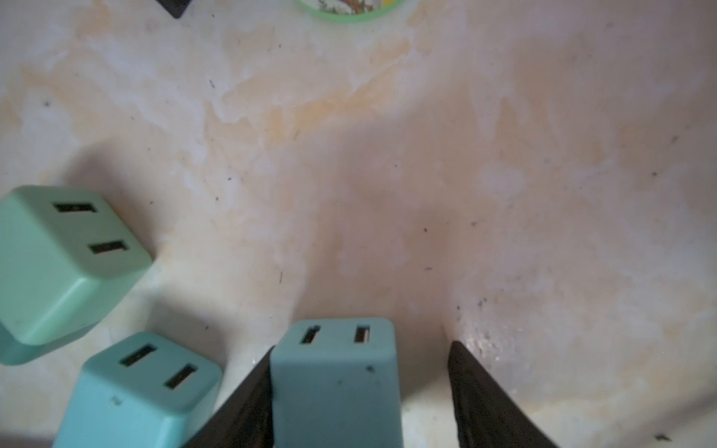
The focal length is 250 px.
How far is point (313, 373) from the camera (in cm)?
7.2
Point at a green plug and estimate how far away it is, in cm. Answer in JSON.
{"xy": [66, 255], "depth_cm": 8.1}
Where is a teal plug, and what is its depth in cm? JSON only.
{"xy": [143, 387], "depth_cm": 8.6}
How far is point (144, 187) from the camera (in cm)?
10.2
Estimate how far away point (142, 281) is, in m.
0.106
